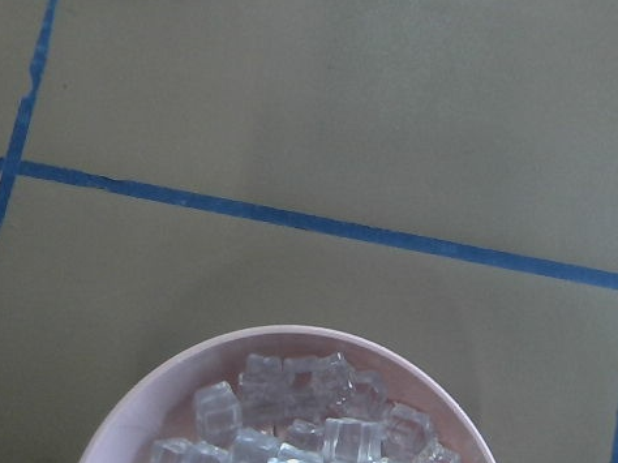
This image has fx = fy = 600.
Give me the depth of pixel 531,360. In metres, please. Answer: 0.358 m
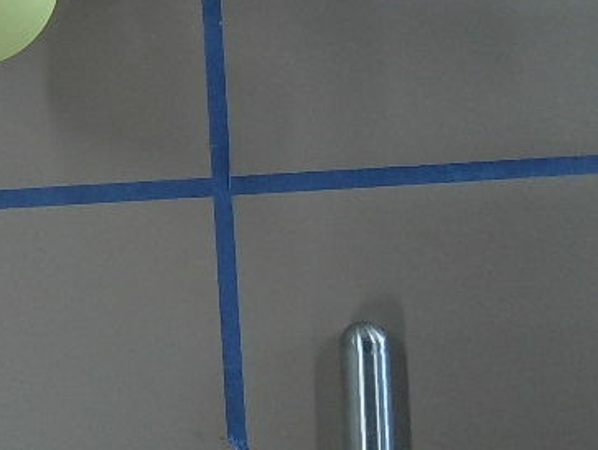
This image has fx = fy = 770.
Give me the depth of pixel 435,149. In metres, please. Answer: 0.400 m
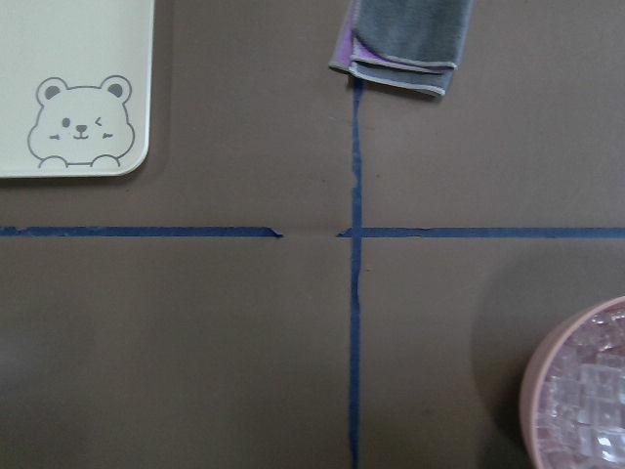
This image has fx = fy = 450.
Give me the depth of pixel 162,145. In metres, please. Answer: 0.465 m
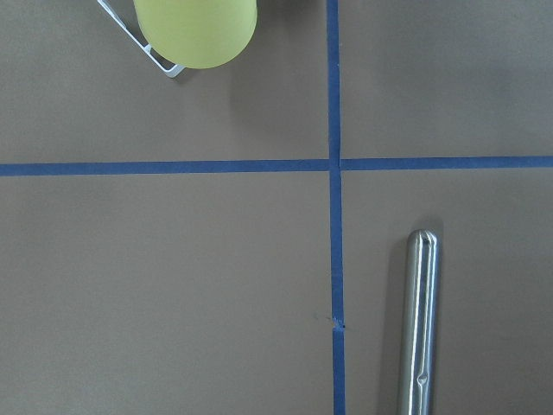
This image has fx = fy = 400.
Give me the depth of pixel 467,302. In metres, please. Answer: 0.343 m
